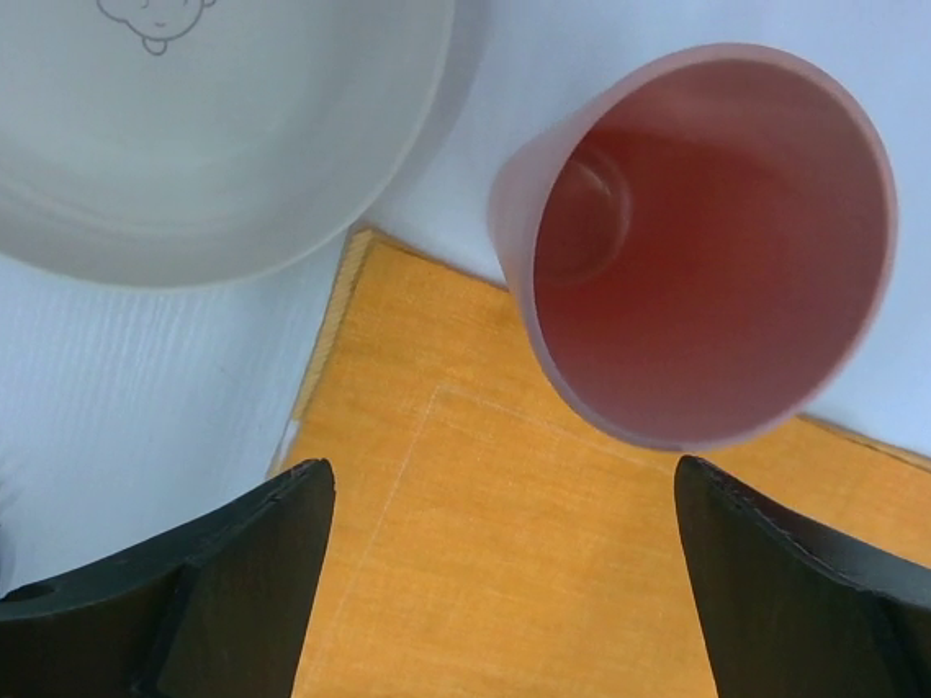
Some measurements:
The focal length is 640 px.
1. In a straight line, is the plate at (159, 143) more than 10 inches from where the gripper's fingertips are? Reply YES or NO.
NO
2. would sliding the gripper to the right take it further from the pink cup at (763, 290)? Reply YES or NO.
NO
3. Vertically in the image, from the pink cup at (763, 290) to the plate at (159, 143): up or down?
up
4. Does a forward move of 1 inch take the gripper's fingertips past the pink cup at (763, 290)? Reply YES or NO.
NO
